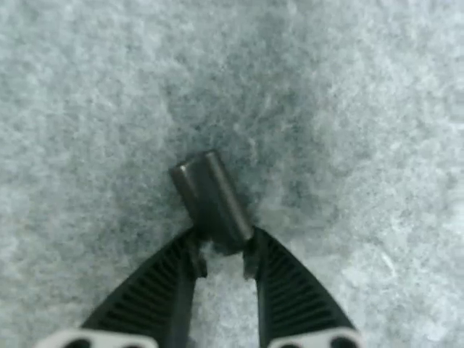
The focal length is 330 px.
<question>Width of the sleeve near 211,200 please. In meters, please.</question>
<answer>0.020 m or so.</answer>
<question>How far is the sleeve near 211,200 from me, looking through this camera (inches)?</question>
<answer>4.5 in, roughly.</answer>
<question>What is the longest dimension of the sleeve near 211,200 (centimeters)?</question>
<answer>It's about 3.8 cm long.</answer>
